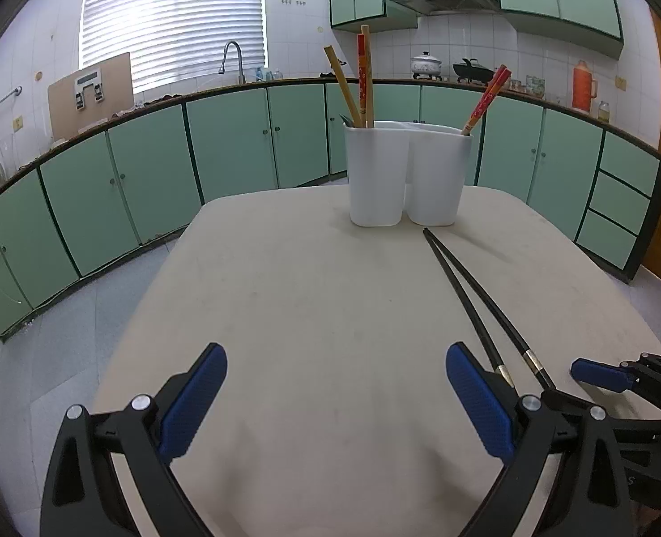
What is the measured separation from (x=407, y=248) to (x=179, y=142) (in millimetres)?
1399

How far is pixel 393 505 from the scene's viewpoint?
10.0 centimetres

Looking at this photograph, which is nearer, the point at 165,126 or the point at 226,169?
the point at 165,126

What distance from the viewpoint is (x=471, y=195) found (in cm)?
42.0

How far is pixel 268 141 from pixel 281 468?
165.5 cm

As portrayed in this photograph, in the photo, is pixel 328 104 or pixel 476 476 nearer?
pixel 476 476

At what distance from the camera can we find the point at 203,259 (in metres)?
0.29

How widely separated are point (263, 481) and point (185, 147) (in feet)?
4.99

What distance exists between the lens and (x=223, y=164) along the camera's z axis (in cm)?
139.6

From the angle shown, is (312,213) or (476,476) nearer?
(476,476)

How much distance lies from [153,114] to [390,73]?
6.902 feet

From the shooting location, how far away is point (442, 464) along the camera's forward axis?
115 millimetres

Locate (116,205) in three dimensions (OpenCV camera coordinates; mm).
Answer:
(-1110, -331, 1081)

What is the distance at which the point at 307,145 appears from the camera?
66.44 inches

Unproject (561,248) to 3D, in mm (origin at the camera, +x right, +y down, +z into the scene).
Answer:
(321, -30, 281)

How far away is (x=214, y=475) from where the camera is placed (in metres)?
0.11

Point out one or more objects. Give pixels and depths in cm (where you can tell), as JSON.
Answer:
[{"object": "holder", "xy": [407, 175], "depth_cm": 29.7}, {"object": "tiled floor", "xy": [66, 318]}]

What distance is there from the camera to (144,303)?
0.24 meters
